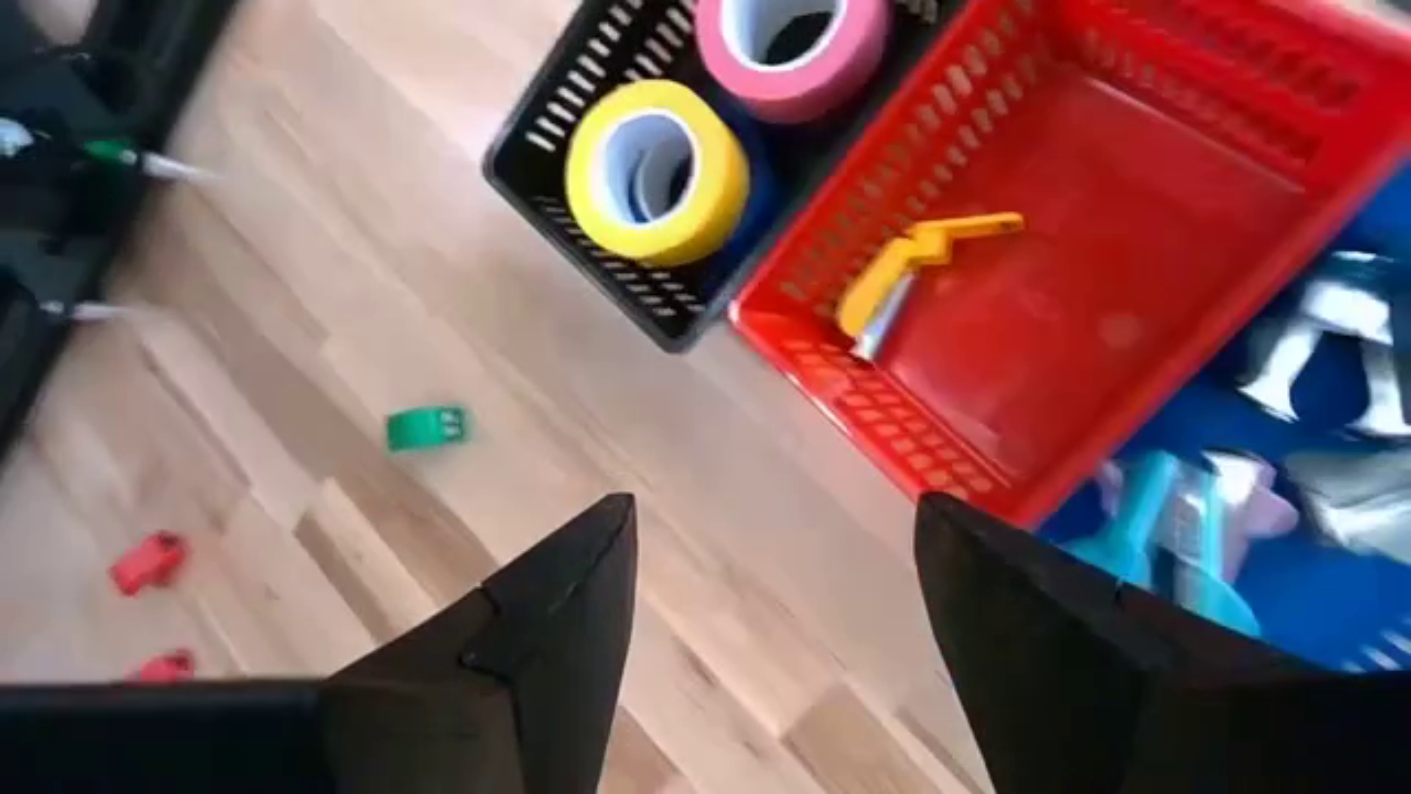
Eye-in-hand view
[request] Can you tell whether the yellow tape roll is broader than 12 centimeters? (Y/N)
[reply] N.
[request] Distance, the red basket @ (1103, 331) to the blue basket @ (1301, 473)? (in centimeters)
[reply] Best guess: 6.7 centimeters.
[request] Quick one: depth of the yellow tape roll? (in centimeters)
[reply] I'd estimate 27.3 centimeters.
